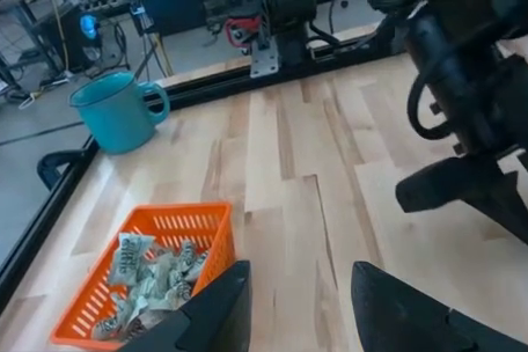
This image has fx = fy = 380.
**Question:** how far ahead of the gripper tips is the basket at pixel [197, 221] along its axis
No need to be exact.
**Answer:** around 0.25m

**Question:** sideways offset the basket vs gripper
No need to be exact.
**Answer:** 0.08m to the left

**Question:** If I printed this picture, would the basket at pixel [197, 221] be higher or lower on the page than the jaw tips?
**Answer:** higher

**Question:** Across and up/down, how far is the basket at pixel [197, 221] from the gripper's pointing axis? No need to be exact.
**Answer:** 0.08m to the left, then 0.08m down

